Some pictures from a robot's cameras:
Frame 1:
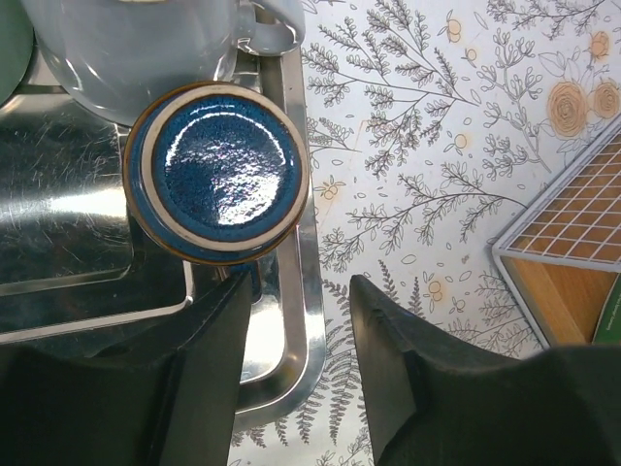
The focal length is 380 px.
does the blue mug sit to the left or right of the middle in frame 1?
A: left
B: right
A: left
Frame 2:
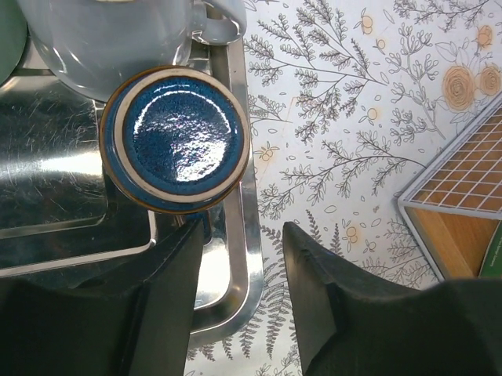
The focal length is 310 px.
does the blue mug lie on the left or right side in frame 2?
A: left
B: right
A: left
